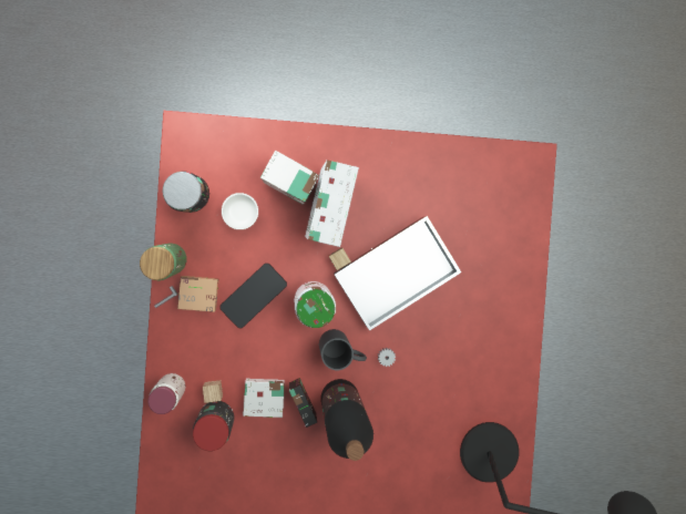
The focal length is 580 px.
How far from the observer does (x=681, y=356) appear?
2274 mm

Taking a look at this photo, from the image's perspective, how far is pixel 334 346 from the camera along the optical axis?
1327 mm

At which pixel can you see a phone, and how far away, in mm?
(253,296), 1299 mm

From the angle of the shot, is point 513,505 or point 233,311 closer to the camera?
point 513,505

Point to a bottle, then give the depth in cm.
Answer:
[346, 420], 109.0 cm

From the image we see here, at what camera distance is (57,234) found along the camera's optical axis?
203.0 centimetres

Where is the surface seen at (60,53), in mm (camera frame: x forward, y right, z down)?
(1992, -999, -718)

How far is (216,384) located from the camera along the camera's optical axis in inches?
50.23

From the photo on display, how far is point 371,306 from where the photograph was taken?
4.365ft

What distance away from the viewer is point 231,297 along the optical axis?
1.29m

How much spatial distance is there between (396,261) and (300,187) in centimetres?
31.7

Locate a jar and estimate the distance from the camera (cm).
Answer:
(314, 305), 117.8 cm

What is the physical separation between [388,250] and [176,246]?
1.545 ft

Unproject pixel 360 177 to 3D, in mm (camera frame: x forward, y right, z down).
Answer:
(1313, 40, -181)

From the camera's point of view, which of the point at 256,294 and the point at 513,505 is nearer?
the point at 513,505

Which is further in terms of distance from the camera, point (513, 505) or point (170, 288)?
point (170, 288)

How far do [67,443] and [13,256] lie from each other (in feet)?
2.27

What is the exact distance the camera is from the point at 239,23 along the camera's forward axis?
204.3cm

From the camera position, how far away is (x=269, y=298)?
1.30 meters

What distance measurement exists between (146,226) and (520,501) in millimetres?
1467
